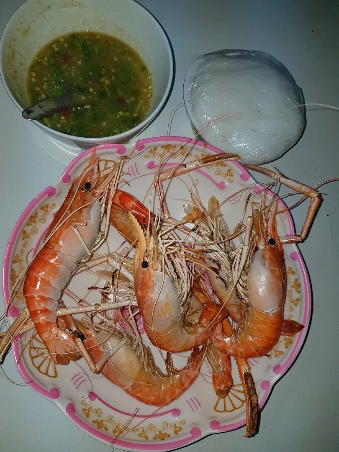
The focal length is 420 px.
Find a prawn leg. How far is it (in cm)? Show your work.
Pixel: (183, 170)
Endpoints: (157, 196), (235, 153)
Size in pixels = √((235 - 157)² + (196 - 153)²) = 89 px
Real size ≈ 7.4 cm
Distance = focal length × real size / size in pixels = 420 × 7.4 / 89 = 34.9 cm
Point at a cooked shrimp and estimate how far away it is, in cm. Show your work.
Pixel: (63, 258)
Endpoints: (41, 339), (94, 151)
Size in pixels = √((94 - 41)² + (339 - 151)²) = 195 px
Real size ≈ 15.9 cm
Distance = focal length × real size / size in pixels = 420 × 15.9 / 195 = 34.2 cm
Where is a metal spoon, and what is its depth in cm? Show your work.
Pixel: (50, 106)
Endpoints: (23, 116), (72, 97)
Size in pixels = √((72 - 23)² + (116 - 97)²) = 53 px
Real size ≈ 4.1 cm
Distance = focal length × real size / size in pixels = 420 × 4.1 / 53 = 32.5 cm
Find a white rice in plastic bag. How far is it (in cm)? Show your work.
Pixel: (245, 104)
Endpoints: (191, 65), (296, 141)
Size in pixels = √((296 - 191)² + (141 - 65)²) = 130 px
Real size ≈ 11.3 cm
Distance = focal length × real size / size in pixels = 420 × 11.3 / 130 = 36.5 cm
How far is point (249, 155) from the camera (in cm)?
36.6
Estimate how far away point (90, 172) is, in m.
0.338
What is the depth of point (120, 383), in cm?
36.4
